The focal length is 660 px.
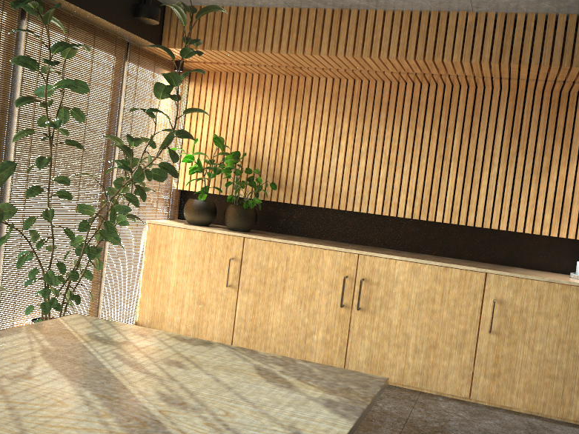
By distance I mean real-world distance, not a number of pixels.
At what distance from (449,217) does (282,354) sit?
224cm

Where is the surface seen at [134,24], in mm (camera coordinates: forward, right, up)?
(6163, -1456, 1808)

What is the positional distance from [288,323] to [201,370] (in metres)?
3.88

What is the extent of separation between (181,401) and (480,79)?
16.2 feet

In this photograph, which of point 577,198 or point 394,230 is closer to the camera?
point 577,198

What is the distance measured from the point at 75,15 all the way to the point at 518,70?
4.06m

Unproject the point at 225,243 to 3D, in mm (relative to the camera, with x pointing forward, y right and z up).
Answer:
(6996, -680, -281)

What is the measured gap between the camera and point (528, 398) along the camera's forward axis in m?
6.05

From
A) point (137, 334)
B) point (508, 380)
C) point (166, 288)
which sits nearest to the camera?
point (137, 334)

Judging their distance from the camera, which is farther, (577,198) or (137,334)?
(577,198)

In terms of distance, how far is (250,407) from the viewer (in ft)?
8.29

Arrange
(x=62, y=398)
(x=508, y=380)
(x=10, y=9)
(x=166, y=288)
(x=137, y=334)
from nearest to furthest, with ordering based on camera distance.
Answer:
1. (x=62, y=398)
2. (x=137, y=334)
3. (x=10, y=9)
4. (x=508, y=380)
5. (x=166, y=288)

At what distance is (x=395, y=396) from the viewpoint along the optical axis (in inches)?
240

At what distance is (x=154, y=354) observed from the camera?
3110mm

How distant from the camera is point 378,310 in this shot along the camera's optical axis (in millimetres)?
6481

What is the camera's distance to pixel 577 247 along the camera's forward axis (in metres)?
6.67

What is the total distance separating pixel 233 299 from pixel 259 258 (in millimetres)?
536

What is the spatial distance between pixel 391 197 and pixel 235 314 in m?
2.08

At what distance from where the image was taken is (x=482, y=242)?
6.95 metres

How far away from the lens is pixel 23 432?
79.9 inches

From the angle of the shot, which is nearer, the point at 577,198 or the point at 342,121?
the point at 577,198

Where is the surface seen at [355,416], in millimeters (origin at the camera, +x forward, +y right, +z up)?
(2576, 258, -783)

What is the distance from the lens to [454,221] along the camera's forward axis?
22.5ft
